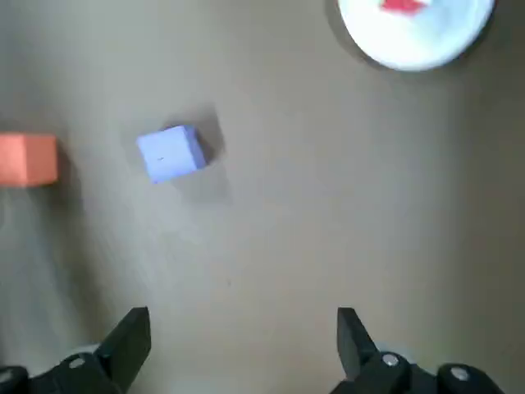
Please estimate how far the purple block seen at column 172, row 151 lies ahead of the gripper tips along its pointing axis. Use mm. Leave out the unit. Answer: 235
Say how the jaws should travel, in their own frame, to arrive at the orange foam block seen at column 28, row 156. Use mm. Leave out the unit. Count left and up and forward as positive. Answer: 292, 79, 256
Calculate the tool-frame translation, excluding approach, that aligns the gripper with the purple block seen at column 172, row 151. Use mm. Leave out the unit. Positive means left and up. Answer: 101, 84
